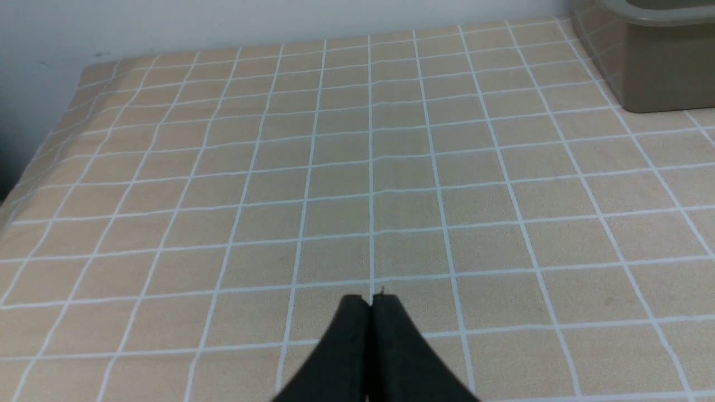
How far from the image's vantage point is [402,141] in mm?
396

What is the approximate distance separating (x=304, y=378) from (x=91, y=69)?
1.936 feet

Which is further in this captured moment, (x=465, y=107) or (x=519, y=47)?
(x=519, y=47)

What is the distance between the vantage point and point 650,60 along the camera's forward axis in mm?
345

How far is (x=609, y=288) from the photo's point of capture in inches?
10.81

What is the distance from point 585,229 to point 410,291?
4.54 inches

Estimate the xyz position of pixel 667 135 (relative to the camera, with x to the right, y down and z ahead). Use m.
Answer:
(0.220, -0.051, 0.363)

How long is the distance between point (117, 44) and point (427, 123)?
38.5 centimetres

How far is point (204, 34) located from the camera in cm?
56.5

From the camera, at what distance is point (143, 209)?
370 mm

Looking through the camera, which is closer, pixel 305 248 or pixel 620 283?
pixel 620 283

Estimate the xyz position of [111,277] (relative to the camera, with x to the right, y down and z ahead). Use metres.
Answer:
(-0.158, 0.044, 0.323)

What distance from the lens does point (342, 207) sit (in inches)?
13.65

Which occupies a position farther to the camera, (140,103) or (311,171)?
(140,103)

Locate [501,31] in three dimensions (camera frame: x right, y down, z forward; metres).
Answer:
(0.144, -0.180, 0.518)

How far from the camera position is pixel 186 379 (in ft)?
0.862

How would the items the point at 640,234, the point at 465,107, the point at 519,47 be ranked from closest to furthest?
the point at 640,234
the point at 465,107
the point at 519,47

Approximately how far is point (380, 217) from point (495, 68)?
0.215 metres

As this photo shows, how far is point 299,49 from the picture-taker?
0.540m

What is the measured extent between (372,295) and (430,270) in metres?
0.038

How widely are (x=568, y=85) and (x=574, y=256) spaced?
0.638 ft

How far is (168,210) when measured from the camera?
0.366m

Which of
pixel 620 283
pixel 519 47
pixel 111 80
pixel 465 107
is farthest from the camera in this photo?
pixel 111 80
